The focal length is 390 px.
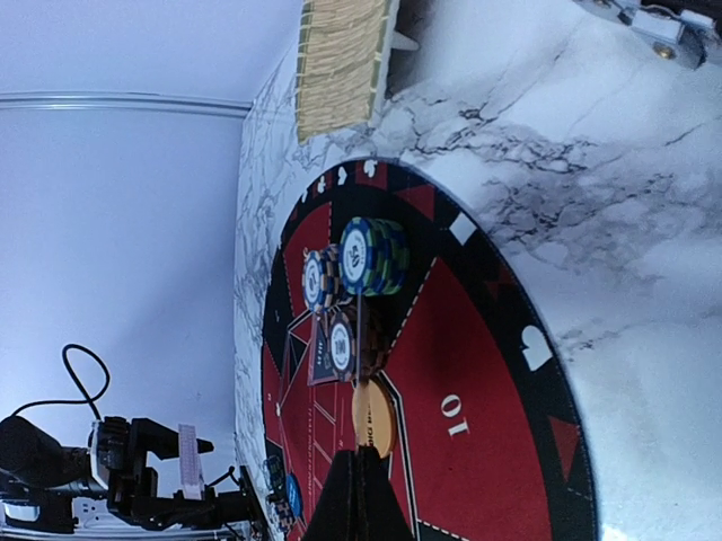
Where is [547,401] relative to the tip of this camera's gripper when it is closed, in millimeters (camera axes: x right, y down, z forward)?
(63, -8, 18)

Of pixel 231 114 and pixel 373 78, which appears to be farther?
pixel 231 114

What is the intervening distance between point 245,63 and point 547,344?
61.5cm

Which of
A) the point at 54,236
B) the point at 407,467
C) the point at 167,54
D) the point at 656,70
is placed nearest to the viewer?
the point at 656,70

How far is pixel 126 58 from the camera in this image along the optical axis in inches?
19.56

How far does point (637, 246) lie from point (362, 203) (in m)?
0.17

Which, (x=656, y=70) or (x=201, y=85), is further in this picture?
(x=201, y=85)

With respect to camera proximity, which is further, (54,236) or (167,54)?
(54,236)

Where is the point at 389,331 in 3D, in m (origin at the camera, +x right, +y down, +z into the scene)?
(0.020, 0.035, 0.206)

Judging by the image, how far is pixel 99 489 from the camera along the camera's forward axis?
0.956ft

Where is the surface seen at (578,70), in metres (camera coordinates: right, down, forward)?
(0.074, -0.065, 0.102)

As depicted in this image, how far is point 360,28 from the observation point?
22.7 centimetres

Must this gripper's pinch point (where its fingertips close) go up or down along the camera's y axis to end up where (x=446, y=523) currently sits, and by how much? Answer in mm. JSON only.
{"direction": "down", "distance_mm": 68}

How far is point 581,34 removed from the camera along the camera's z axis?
0.322ft

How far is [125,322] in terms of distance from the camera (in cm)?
71.9

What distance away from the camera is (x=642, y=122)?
3.30 inches

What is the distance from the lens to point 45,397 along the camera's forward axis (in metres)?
0.65

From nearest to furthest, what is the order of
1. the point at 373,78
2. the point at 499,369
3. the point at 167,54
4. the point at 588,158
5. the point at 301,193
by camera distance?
the point at 588,158 → the point at 499,369 → the point at 373,78 → the point at 301,193 → the point at 167,54

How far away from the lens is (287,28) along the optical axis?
0.45 meters

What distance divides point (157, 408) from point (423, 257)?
0.81m

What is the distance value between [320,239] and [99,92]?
677 millimetres

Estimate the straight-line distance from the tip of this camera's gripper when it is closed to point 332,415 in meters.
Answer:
0.19

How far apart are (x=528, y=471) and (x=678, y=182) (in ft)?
0.34

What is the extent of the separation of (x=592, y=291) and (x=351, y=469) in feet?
0.28

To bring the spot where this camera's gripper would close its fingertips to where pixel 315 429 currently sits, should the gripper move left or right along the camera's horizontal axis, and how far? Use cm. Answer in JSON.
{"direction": "left", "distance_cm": 3.2}

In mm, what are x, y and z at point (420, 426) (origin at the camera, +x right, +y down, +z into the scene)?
(33, 77, 177)

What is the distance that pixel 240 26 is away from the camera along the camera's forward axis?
17.18 inches
